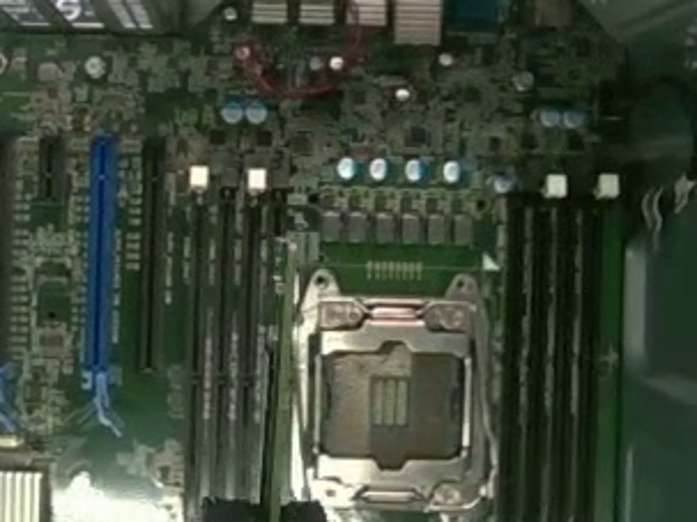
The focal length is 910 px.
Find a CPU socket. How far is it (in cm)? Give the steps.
Pixel: (389, 415)
Endpoints: (393, 297), (393, 509)
Span in pixels = 509 - 297 = 212 px
Physical span: about 8.3 cm
Depth = focal length * physical span / span in pixels = 910 * 8.3 / 212 = 35.6 cm
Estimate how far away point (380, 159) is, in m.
0.36
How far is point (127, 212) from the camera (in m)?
0.36
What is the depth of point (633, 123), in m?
0.35
